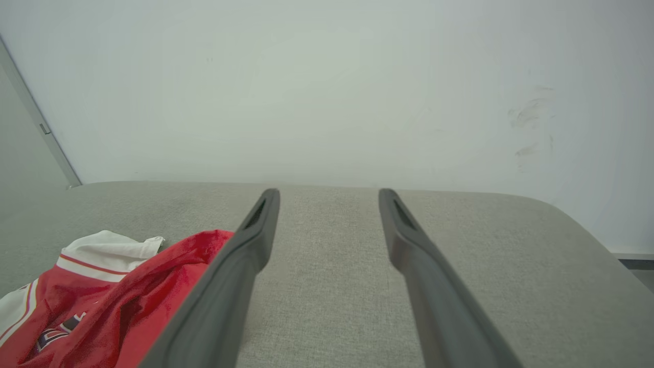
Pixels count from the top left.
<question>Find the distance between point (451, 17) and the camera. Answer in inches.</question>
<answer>19 inches.</answer>
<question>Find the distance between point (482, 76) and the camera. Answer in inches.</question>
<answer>21 inches.</answer>
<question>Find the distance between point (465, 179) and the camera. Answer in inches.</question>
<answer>25 inches.</answer>
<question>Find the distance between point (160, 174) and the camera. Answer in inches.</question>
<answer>31 inches.</answer>
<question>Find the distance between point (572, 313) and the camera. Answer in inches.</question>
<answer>10 inches.</answer>
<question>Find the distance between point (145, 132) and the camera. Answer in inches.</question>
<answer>28 inches.</answer>
